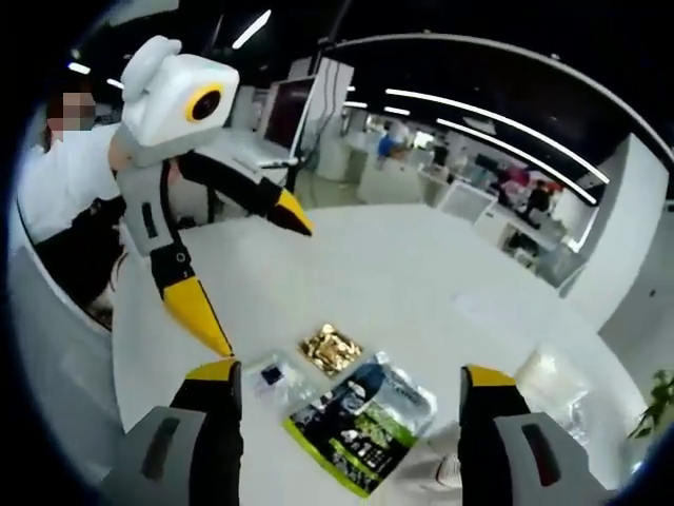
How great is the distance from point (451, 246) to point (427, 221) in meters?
0.17

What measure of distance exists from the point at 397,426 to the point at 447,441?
2.35 inches

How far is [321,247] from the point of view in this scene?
472 millimetres

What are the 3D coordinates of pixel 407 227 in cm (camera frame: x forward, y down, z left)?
(70.1, -11.5, -18.0)

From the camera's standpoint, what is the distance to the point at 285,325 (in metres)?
0.28

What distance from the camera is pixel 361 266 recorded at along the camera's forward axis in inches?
17.69

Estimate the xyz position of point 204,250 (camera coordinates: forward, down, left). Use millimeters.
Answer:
(362, -24, 282)

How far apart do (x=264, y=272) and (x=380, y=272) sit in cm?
22.4

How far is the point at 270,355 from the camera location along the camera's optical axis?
24.0 centimetres

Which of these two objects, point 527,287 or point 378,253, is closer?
point 378,253

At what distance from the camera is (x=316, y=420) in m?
0.19

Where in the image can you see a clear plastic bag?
[548, 380]

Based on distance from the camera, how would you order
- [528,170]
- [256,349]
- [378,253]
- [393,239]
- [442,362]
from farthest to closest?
[528,170] > [393,239] > [378,253] > [442,362] > [256,349]

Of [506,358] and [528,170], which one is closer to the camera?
[506,358]

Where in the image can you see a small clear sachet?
(274, 377)

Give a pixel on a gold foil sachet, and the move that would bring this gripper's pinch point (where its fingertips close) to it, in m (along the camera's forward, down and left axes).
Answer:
(328, 350), offset (0.141, 0.057, 0.041)

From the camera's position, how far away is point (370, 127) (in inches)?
140.29

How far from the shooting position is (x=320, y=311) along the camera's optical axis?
0.32 m

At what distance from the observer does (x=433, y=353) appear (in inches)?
11.87

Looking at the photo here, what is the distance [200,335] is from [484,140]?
4298 millimetres

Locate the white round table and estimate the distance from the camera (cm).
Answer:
(421, 285), 44.6 cm
